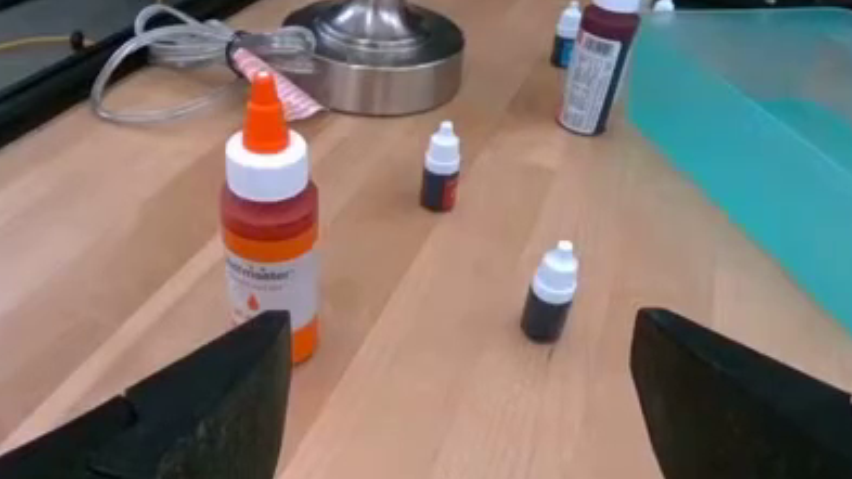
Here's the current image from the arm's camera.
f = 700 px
### Turn the photo upside down with a half-turn. Is the pink-topped bottle at 608,29 then to the left or right of the tiny bottle at 445,146?
Left.

### Which direction, left or right, do you sweep the orange-topped bottle at 272,191 to get it farther from the gripper, as the camera sees it?
Left.

### Suppose the picture is reflected across a vertical line. Would the tiny bottle at 445,146 then sit to the left or right of the orange-topped bottle at 272,191?
Left.

### Panning which way, left or right, would carry the pink-topped bottle at 608,29 out of view before it ever reaches the centre?
Left.

### Suppose you list the objects from nearest to farthest relative to the camera. Is the pink-topped bottle at 608,29 listed later than the orange-topped bottle at 272,191?
Yes.

### If the orange-topped bottle at 272,191 and the tiny bottle at 445,146 were towed in a line straight toward the camera, would the orange-topped bottle at 272,191 be in front?
Yes.

